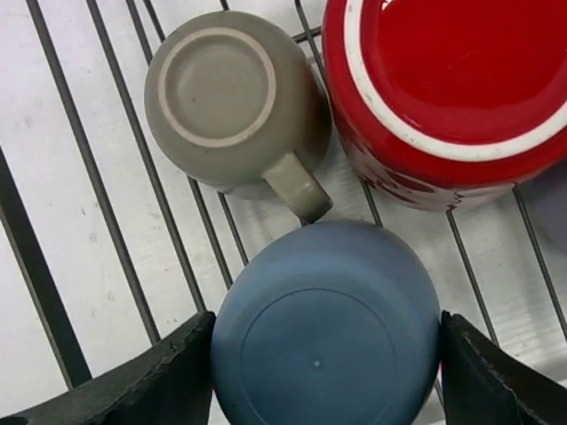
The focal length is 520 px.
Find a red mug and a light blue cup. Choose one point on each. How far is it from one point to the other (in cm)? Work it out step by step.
Red mug: at (474, 56), depth ≈ 13.6 cm
Light blue cup: at (328, 323), depth ≈ 12.0 cm
Difference across the image ≈ 7.8 cm
Depth difference = 13.6 − 12.0 = 1.6 cm
Total distance = √(difference across the image² + depth difference²) = √(7.8² + 1.6²) = 8.0 cm
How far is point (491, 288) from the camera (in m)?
0.243
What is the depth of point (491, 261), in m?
0.243
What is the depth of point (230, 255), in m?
0.251
